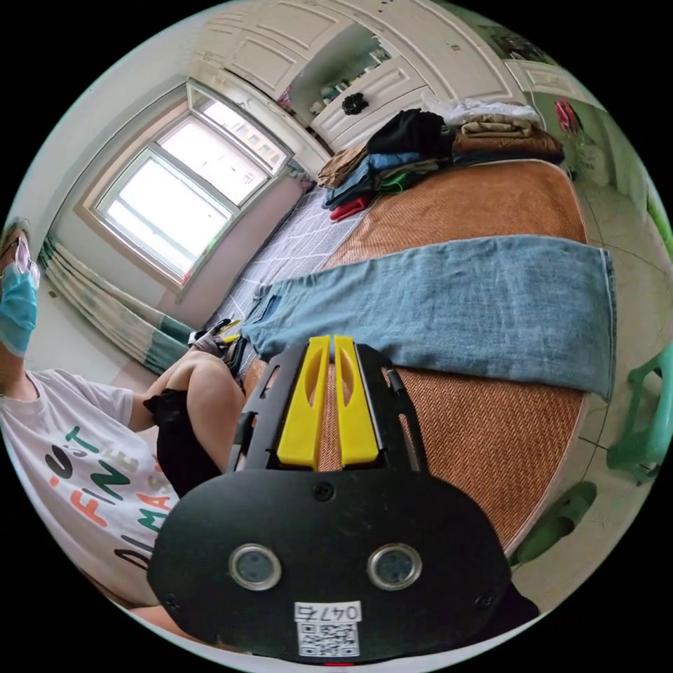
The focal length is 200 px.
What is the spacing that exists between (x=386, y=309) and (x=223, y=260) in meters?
2.031

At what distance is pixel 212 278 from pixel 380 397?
2206 mm

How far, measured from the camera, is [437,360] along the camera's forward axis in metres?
0.219

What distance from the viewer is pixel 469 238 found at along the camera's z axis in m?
0.297

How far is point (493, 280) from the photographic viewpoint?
8.51 inches

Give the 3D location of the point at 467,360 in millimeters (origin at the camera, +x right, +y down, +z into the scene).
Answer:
(148, 21, 192)

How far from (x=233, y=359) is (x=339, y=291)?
0.486 m

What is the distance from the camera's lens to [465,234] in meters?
0.307

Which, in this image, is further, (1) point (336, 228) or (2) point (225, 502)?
(1) point (336, 228)

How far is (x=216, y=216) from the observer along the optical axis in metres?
1.631

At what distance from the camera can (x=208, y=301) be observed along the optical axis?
1.800 metres

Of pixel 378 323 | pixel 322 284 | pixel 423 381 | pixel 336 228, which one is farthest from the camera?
pixel 336 228

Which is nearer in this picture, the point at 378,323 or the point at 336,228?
the point at 378,323

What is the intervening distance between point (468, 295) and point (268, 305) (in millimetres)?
660

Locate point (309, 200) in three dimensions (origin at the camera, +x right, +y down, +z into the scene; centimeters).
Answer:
(-28.1, -146.5, 172.4)

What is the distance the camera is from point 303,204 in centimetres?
179.7

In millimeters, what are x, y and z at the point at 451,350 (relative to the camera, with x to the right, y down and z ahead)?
(136, 11, 208)

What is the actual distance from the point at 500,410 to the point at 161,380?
63.6 centimetres

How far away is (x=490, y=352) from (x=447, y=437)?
0.346ft

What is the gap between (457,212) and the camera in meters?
0.352

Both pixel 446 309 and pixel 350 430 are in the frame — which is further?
pixel 446 309

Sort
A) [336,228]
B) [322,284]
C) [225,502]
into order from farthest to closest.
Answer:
1. [336,228]
2. [322,284]
3. [225,502]

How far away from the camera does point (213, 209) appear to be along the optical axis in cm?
157.2
